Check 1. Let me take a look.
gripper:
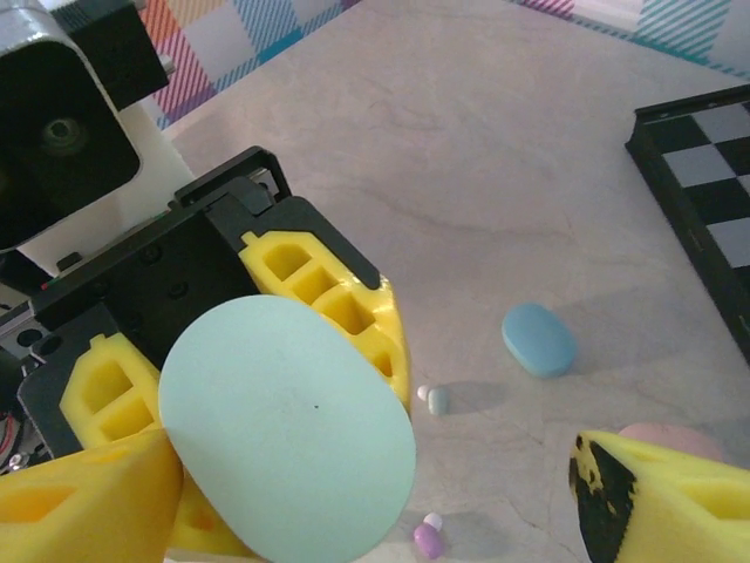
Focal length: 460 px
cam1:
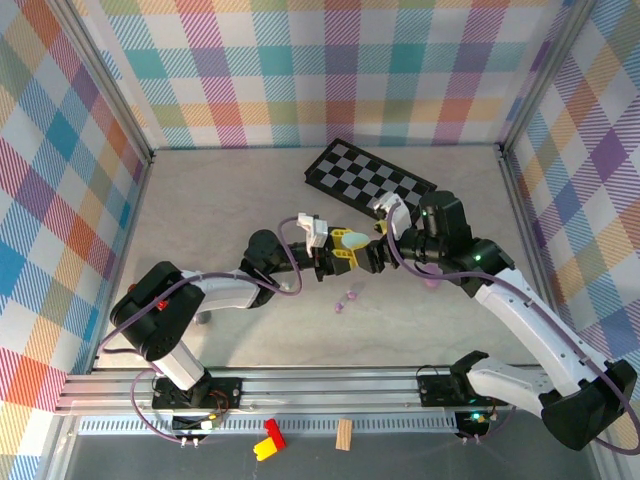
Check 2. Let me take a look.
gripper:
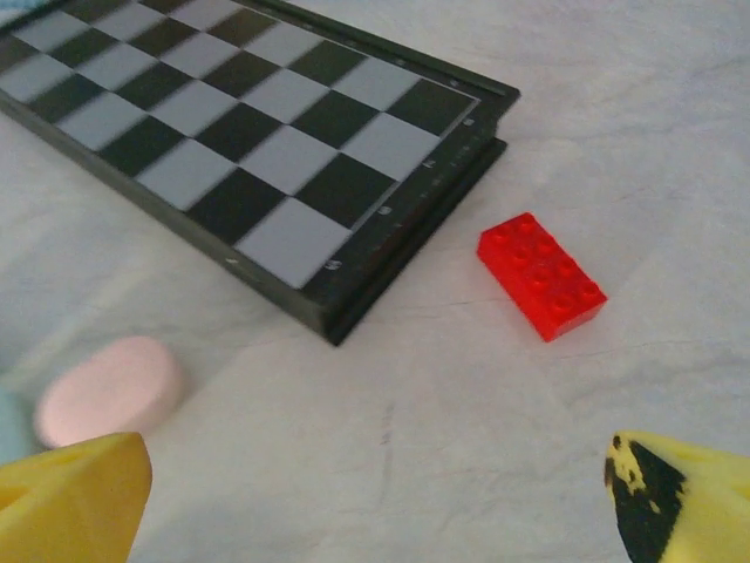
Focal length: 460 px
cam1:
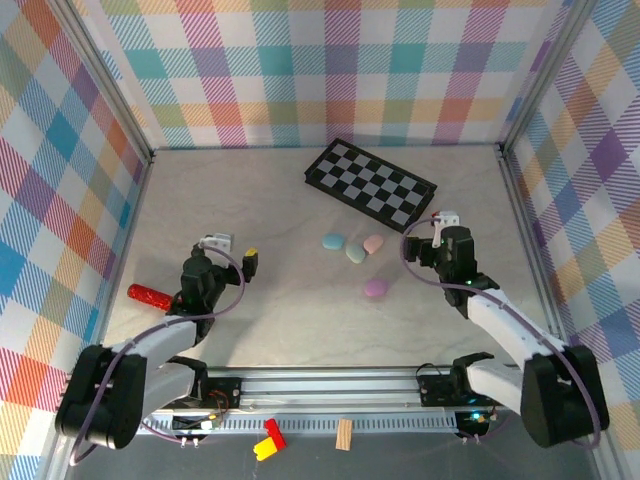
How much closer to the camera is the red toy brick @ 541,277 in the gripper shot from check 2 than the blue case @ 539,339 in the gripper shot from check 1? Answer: 11.6 centimeters
